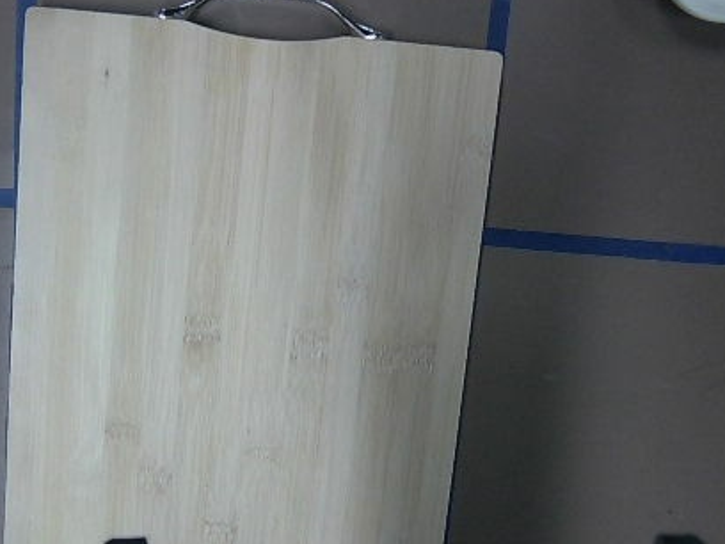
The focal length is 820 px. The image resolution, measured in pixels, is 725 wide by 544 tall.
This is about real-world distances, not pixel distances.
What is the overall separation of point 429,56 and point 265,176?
0.341 ft

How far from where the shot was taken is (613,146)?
1.432ft

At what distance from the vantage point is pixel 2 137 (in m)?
0.430

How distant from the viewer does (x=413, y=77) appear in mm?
421

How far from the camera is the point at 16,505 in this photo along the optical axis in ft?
1.482

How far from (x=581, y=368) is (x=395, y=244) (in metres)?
0.124

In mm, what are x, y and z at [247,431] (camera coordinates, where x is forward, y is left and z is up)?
(447, 62, -87)

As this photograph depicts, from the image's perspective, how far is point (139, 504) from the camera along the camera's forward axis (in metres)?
0.452

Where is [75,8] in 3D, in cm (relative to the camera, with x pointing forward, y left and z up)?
(42.0, 14.9, 13.7)

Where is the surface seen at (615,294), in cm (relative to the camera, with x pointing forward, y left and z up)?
(44.9, -13.6, -1.2)

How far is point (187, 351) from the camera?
440 mm

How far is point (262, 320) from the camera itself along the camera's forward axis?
0.438 metres

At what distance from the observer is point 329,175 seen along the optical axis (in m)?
0.428

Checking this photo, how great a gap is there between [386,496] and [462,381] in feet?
0.253

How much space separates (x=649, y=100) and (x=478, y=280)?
0.128 meters

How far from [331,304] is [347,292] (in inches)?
0.43

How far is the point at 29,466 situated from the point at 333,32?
0.287m

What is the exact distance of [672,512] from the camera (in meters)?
0.468

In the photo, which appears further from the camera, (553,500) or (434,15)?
(553,500)

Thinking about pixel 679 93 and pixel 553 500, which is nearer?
pixel 679 93
